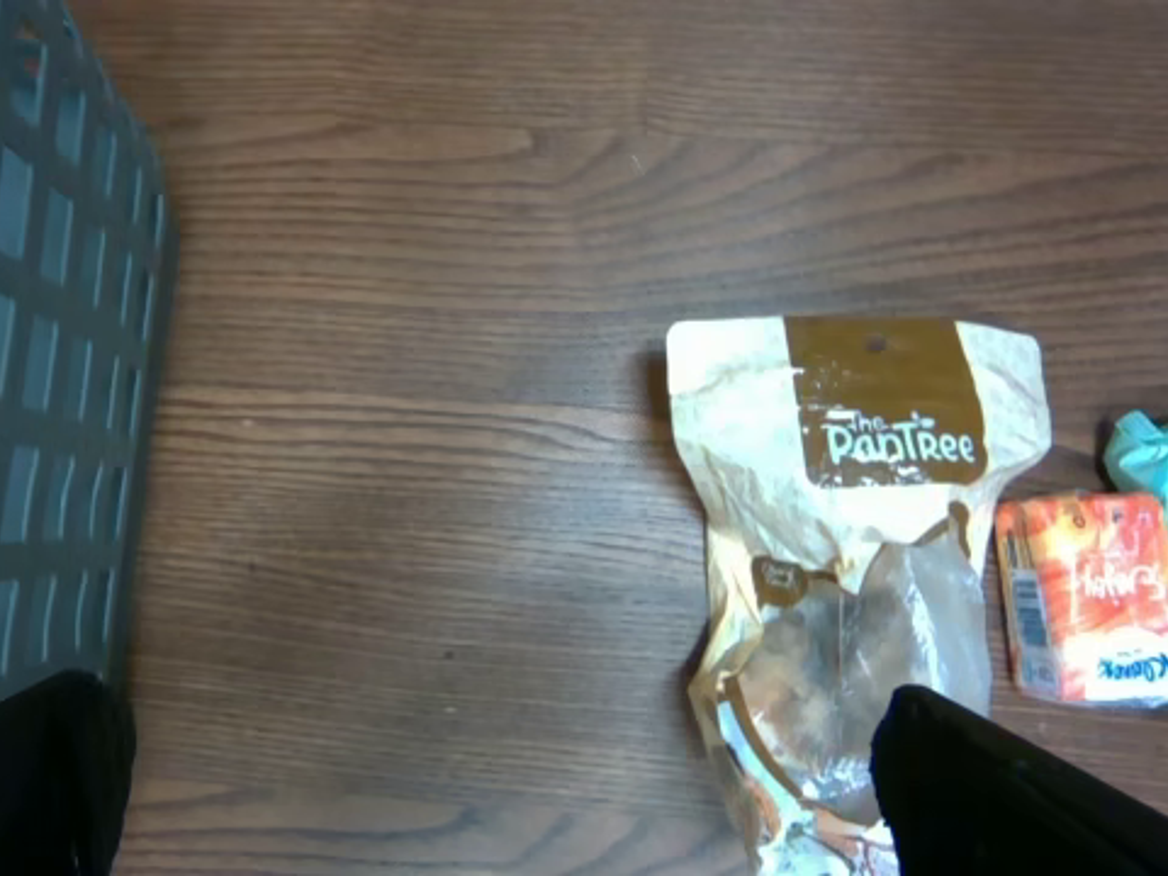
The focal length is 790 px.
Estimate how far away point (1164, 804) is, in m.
0.306
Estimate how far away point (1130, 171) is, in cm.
33.8
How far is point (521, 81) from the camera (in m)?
0.349
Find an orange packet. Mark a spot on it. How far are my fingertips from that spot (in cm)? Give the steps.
Where the fingertips would meet: at (487, 720), depth ≈ 9.5 cm
Orange packet: at (1088, 563), depth ≈ 29.1 cm
Ahead = object depth − fingertip depth = 29.1 − 9.5 = 19.6 cm
Right of the fingertips ≈ 22.2 cm
Down from the fingertips ≈ 1.2 cm
Distance = √(ahead² + right² + down²) = √(19.6² + 22.2² + 1.2²) = 29.6 cm
